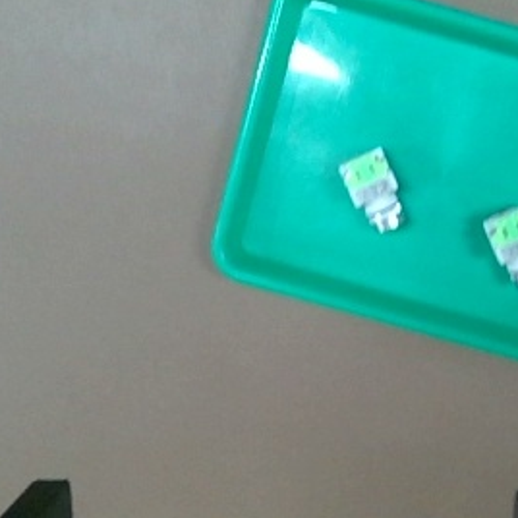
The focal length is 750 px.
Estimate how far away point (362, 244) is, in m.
0.63
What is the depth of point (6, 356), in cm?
66.0
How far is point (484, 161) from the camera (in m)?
0.61
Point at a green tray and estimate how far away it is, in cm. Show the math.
Location: (491, 115)
Opposite edges: (406, 328), (492, 23)
Size in the image = sqrt((492 - 406)^2 + (328 - 23)^2) = 317 px
True size ≈ 25.1 cm
Distance from the camera = focal length * true size / size in the image = 750 * 25.1 / 317 = 59.4 cm
